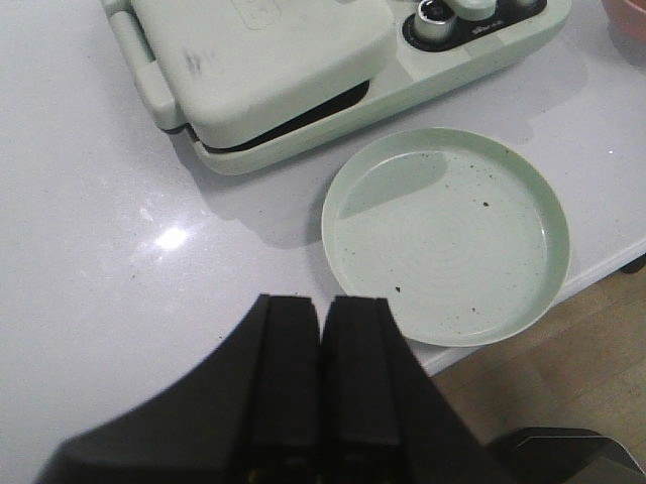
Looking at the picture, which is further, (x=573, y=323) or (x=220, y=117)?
(x=573, y=323)

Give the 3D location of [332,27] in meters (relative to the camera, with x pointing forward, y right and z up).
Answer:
(0.345, 0.006, 0.133)

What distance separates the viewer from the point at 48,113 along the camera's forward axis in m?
0.462

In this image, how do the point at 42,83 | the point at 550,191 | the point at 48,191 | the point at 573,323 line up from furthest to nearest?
the point at 573,323, the point at 42,83, the point at 48,191, the point at 550,191

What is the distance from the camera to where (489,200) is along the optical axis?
0.400 metres

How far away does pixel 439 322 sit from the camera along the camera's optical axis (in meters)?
0.354

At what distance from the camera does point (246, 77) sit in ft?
1.116

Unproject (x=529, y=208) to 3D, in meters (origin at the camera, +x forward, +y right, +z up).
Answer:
(0.394, 0.163, 0.009)

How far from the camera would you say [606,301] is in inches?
45.53

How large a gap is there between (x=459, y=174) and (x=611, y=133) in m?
0.142

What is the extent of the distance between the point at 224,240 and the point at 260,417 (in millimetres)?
328

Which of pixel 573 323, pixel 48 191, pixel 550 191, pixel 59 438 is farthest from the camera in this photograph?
pixel 573 323

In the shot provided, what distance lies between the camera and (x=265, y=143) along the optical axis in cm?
36.7

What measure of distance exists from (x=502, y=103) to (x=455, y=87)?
0.055 metres

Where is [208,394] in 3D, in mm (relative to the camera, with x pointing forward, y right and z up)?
(76, -18, -27)

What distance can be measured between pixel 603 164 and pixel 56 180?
46.3 cm

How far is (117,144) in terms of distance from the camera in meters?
0.444

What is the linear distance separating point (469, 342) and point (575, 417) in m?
0.881

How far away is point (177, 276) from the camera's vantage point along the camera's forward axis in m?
0.383

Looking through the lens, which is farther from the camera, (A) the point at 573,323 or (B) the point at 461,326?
(A) the point at 573,323

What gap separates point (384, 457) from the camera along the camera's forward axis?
0.234 feet

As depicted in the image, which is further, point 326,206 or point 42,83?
point 42,83

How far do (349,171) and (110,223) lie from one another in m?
0.200
